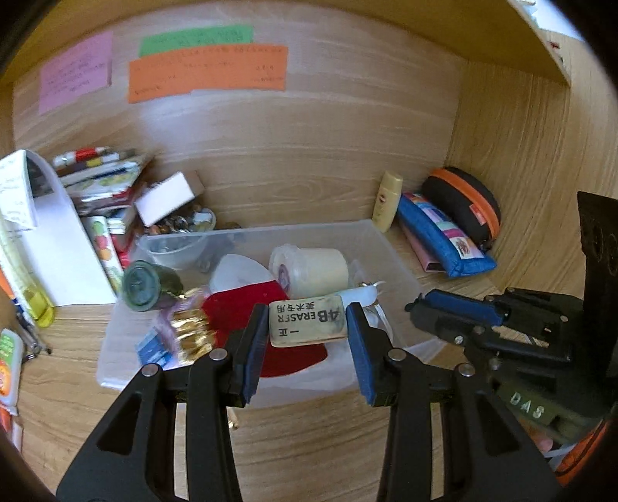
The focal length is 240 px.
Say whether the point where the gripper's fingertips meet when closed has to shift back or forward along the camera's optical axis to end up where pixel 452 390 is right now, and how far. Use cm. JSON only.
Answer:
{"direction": "back", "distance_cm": 7.2}

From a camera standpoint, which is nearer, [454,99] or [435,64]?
[435,64]

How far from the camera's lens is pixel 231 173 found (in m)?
0.304

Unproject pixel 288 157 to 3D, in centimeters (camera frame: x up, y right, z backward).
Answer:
(12.9, -2.8, -31.6)

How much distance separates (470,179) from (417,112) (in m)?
0.139

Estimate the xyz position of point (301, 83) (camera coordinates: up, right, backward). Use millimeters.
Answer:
(215, -10, -254)

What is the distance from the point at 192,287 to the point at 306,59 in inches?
12.61

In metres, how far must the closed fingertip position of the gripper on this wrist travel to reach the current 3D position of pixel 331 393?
0.101

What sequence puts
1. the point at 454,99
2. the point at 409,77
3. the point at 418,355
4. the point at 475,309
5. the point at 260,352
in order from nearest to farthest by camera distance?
the point at 260,352
the point at 475,309
the point at 418,355
the point at 409,77
the point at 454,99

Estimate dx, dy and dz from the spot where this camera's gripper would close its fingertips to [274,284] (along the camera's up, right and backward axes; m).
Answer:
(0.008, -0.026, -0.052)

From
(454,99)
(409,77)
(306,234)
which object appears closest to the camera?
(306,234)

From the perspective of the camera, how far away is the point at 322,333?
0.370ft

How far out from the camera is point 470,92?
0.278 m

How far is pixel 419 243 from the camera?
338 mm

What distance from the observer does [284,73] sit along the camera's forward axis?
0.239 metres

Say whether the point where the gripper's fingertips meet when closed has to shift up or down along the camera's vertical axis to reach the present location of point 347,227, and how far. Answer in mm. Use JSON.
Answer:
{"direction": "up", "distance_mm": 59}

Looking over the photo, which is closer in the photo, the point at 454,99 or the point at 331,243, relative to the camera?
the point at 331,243

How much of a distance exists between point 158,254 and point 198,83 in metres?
0.211

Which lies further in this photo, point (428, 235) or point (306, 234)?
point (428, 235)

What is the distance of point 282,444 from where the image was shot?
13.9 cm

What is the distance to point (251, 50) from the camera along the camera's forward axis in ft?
0.681

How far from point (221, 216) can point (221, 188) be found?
0.145 feet

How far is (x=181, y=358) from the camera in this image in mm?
111

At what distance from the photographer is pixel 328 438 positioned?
0.481 ft

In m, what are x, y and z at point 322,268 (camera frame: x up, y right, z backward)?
(-0.018, 0.013, -0.222)

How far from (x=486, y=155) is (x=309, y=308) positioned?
15.37 inches

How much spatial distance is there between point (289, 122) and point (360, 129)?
10.9 centimetres
